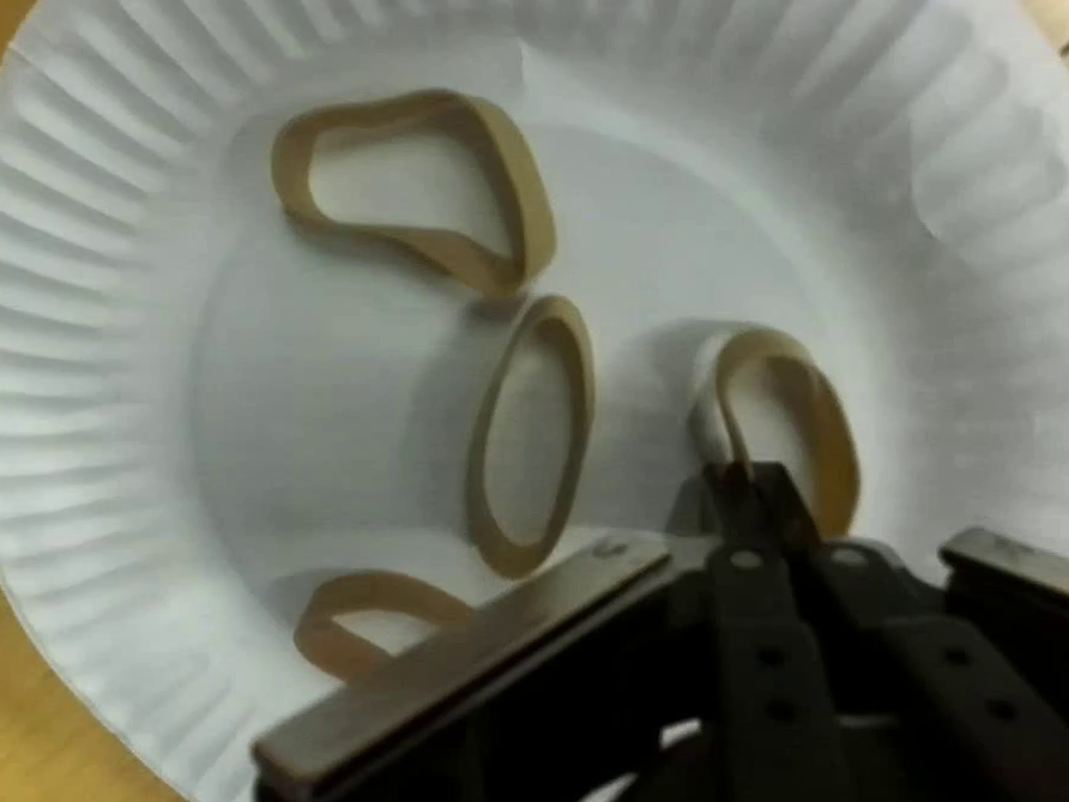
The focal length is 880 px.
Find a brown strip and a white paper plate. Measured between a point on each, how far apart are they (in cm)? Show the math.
Brown strip: at (496, 273), depth ≈ 16.6 cm
White paper plate: at (826, 160), depth ≈ 15.3 cm
Offset across the image ≈ 6.1 cm
Depth offset = 16.6 - 15.3 = 1.3 cm
Straight-line distance = √(offset across the image² + depth offset²) = √(6.1² + 1.3²) = 6.2 cm
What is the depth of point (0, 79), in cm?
15.1
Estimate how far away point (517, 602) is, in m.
0.112
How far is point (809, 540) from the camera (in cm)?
13.2
